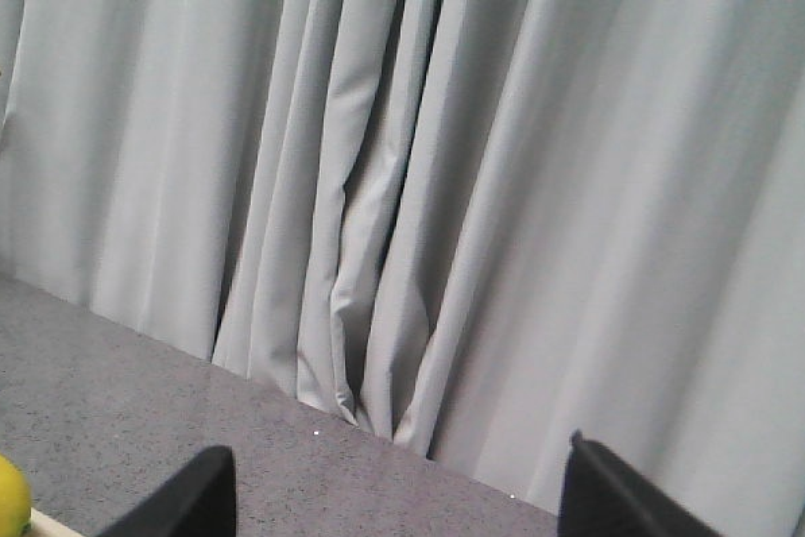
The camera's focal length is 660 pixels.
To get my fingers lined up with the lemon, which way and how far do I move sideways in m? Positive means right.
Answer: -0.237
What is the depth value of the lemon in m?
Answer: 0.391
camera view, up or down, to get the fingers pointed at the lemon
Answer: down
